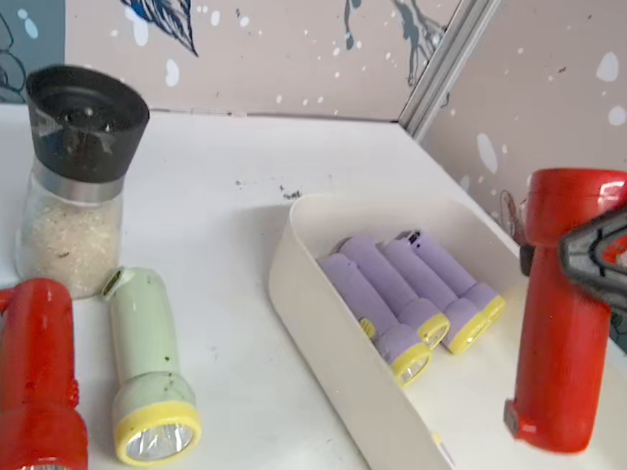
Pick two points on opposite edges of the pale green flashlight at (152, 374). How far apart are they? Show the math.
Real size ≈ 11.8 cm
Endpoints: (144, 269), (159, 463)
Size in the image = sqrt((159 - 144)^2 + (463 - 269)^2) = 195 px
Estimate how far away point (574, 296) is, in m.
0.207
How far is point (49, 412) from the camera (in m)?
0.240
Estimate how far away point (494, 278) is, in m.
0.521
